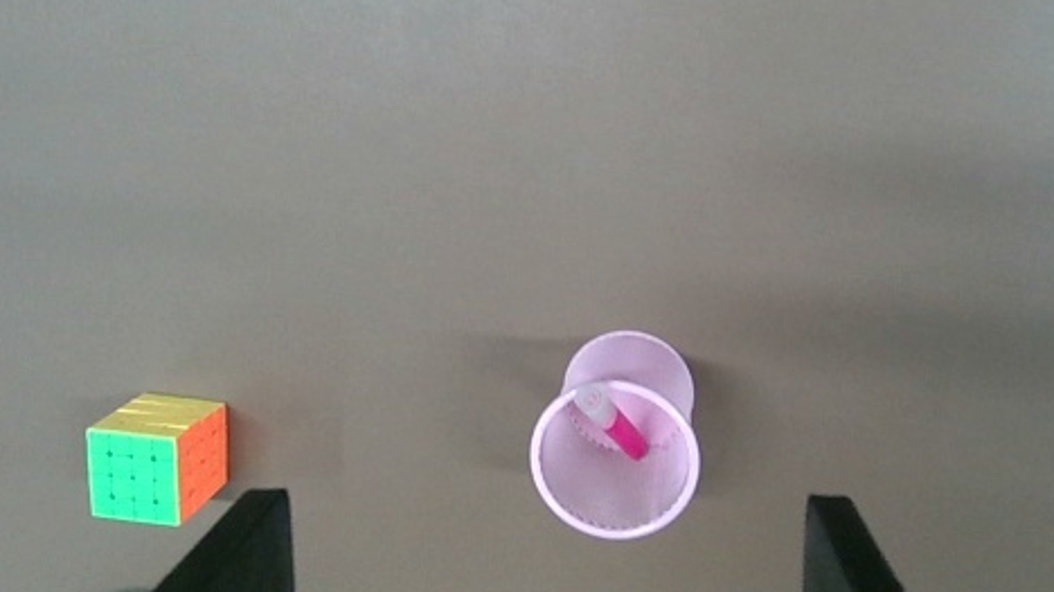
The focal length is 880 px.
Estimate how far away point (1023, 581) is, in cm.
55.3
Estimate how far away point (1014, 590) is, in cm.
55.5
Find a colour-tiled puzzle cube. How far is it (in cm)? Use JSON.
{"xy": [158, 458], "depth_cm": 53.6}
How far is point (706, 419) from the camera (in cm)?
55.6
